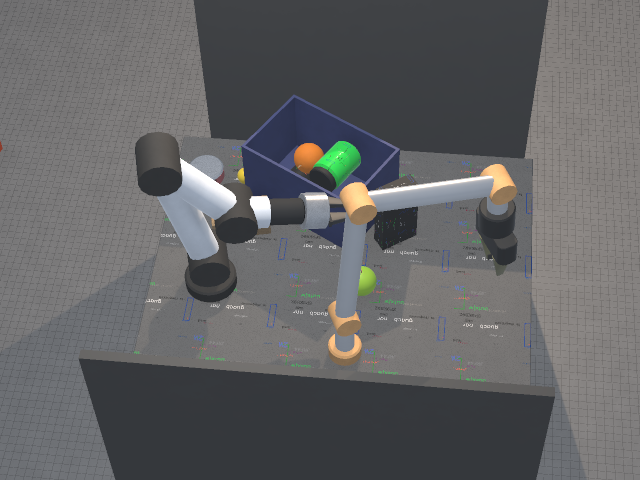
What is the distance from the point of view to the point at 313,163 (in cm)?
300.1

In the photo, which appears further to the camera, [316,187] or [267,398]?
[316,187]

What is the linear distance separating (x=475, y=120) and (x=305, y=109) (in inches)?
24.75

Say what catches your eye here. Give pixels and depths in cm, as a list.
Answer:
- jar (335,166): 295.3 cm

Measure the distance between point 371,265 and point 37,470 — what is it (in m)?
1.123

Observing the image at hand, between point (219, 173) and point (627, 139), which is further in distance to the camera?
point (627, 139)

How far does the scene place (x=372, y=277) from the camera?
287.7cm

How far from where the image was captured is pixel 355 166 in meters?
2.997

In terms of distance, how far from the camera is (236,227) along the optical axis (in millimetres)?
2702

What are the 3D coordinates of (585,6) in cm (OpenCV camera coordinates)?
(91.5, -80.5, 450.1)

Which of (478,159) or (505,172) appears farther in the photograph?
(478,159)

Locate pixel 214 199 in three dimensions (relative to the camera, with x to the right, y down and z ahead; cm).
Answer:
(-21.5, -8.3, 266.5)

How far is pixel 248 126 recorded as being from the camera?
11.877 feet

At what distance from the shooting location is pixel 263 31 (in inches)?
131.23

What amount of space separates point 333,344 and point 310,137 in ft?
1.913

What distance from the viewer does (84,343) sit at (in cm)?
368.0

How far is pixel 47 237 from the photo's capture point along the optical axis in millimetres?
3920

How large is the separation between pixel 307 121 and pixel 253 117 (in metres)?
0.520
